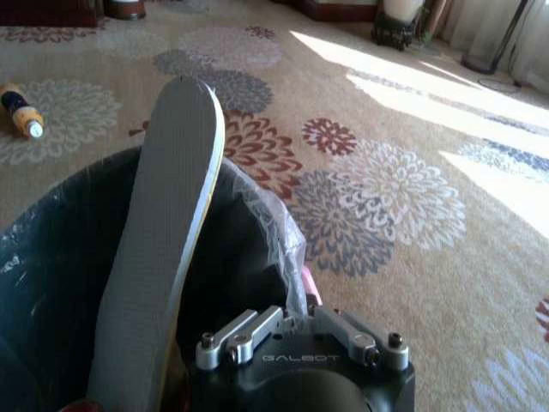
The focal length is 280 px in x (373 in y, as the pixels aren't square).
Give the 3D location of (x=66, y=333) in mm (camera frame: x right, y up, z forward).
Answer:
(-172, -73, 226)

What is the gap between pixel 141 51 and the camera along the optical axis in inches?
52.59

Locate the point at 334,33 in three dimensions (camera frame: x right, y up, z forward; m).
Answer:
(0.403, 0.974, 2.019)

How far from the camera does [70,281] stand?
0.22m

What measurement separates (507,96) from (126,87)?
202.1cm

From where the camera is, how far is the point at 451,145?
115.3cm

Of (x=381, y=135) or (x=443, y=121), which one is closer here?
(x=381, y=135)

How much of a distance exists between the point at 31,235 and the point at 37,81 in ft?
3.82

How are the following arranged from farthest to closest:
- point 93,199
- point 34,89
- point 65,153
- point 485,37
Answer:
1. point 485,37
2. point 34,89
3. point 65,153
4. point 93,199

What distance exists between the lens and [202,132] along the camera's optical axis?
0.17 metres

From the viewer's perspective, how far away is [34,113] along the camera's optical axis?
812 mm

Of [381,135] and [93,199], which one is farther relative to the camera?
[381,135]

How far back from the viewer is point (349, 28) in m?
2.15

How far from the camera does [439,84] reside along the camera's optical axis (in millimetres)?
1615

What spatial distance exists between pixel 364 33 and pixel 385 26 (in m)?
0.17

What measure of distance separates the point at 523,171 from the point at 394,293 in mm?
861

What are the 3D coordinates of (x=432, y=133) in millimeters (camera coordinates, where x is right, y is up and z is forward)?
(663, 256, 1200)

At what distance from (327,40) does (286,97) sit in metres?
0.85

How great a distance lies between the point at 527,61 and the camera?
5.838 feet

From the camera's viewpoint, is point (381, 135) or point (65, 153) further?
point (381, 135)

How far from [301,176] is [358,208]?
189 millimetres

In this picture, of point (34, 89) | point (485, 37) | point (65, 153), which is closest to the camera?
point (65, 153)

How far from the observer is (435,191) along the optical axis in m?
0.93
